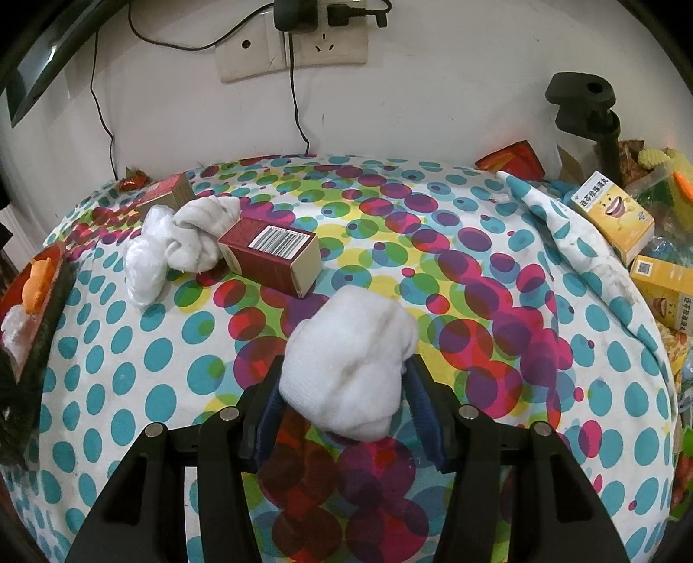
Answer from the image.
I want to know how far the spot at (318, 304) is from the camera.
About 15.4 centimeters
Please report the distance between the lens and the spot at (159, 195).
About 18.3 centimeters
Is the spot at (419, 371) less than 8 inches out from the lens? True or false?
True
